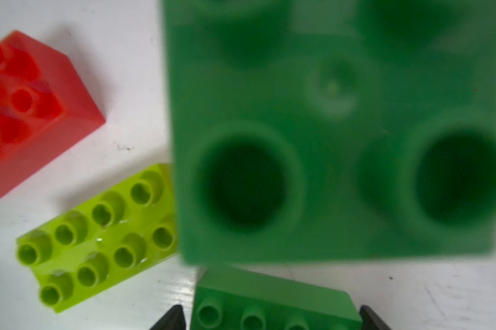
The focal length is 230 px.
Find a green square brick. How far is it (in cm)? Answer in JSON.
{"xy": [109, 238], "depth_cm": 8.5}
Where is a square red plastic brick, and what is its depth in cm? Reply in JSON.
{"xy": [20, 109], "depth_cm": 7.9}
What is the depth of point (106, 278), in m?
0.09
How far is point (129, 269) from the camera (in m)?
0.08
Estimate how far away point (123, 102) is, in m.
0.10
